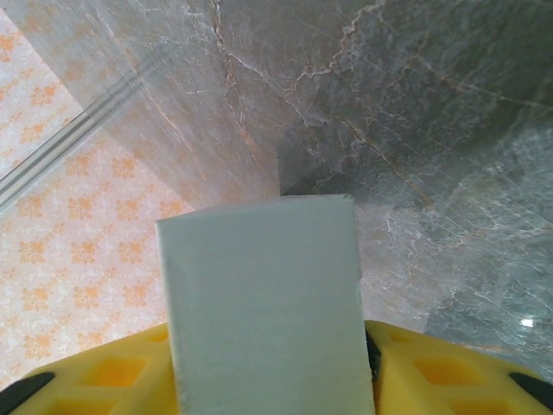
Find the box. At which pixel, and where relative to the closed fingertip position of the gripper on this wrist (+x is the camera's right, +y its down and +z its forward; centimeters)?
[263,285], offset (-0.4, -1.9, -2.6)

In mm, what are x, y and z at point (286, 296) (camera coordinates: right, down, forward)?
(1, 18, 67)

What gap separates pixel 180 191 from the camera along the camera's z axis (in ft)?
2.050

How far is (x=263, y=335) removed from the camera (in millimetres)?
68

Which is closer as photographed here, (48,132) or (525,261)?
(525,261)

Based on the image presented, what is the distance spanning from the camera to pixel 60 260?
2.280ft

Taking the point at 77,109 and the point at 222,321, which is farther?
the point at 77,109

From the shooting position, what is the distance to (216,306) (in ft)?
0.219

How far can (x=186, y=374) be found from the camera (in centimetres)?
6.7

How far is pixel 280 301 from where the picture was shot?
0.067 meters

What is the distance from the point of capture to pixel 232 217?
0.066 m

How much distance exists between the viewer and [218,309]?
6.7 cm

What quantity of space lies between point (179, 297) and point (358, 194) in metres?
0.095

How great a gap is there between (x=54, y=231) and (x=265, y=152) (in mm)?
703

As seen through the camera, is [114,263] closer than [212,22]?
No

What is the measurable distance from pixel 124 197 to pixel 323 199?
0.761m

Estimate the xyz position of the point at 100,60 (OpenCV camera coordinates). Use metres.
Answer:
(-0.140, -0.113, 0.262)

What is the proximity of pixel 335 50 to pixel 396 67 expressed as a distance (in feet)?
0.057
